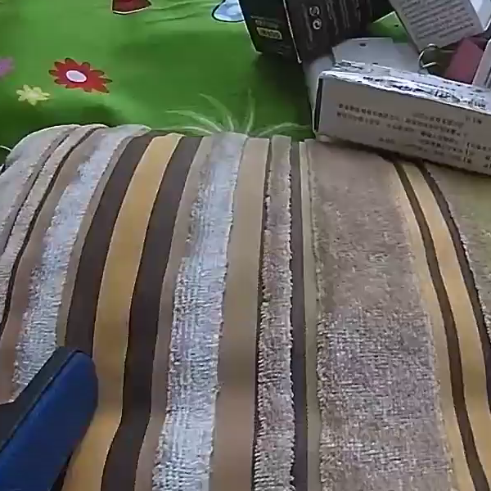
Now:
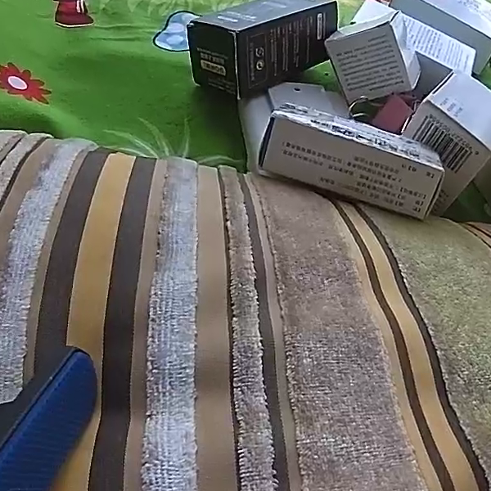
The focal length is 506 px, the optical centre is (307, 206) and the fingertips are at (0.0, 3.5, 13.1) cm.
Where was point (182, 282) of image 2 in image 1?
[211, 268]
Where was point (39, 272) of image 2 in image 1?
[71, 268]
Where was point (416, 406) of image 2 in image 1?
[460, 408]
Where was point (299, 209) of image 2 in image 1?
[349, 178]
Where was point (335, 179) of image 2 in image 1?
[396, 138]
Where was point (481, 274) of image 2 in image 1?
out of view
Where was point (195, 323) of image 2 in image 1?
[222, 311]
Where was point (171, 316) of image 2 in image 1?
[196, 305]
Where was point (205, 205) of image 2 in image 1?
[245, 182]
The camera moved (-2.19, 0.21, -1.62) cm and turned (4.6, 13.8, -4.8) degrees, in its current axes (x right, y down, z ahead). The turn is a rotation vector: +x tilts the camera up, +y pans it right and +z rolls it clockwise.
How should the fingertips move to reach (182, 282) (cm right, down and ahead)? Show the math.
In image 1: (211, 268)
Lens distortion: small
Without the rotation = (211, 268) rotated by (-4.6, -13.8, 4.8) degrees = (66, 302)
Parallax in x = 66 - 182 = -116 px
Pixels from centre = 66 - 307 = -241 px
Depth = (focal length × move right - pixels from centre × move ahead) / parallax = (506 × (-2.19) - (-241) × (-1.62)) / (-116) = (-1108.14 - 390.42) / (-116) = -1498.56 / (-116) = 12.9 cm
Right of the camera = (x - centre x) × depth / focal length = (182 - 307) × 12.9 / 506 = -3.2 cm
Down from the camera = (y - centre y) × depth / focal length = (282 - 206) × 12.9 / 506 = 1.9 cm
From the fingertips = (right, down, depth) - fingertips = (-3.2, 1.9, 12.9) - (0.0, 3.5, 13.1) = (-3.2, -1.6, -0.2) cm
Between the fingers? maybe
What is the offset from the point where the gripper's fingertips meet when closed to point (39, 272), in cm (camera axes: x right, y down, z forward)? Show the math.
In image 1: (71, 268)
Lens distortion: noticeable, but triangulation still works here
Without the rotation = (71, 268) rotated by (-4.6, -13.8, 4.8) degrees = (-112, 294)
Parallax in x = -112 - 39 = -151 px
Pixels from centre = -112 - 307 = -419 px
Depth = (focal length × move right - pixels from centre × move ahead) / parallax = (506 × (-2.19) - (-419) × (-1.62)) / (-151) = (-1108.14 - 678.78) / (-151) = -1786.92 / (-151) = 11.8 cm
Right of the camera ≈ -6.9 cm
Down from the camera ≈ 1.8 cm
From the fingertips = (right, down, depth) - fingertips = (-6.9, 1.8, 11.8) - (0.0, 3.5, 13.1) = (-6.9, -1.7, -1.3) cm
Between the fingers? no
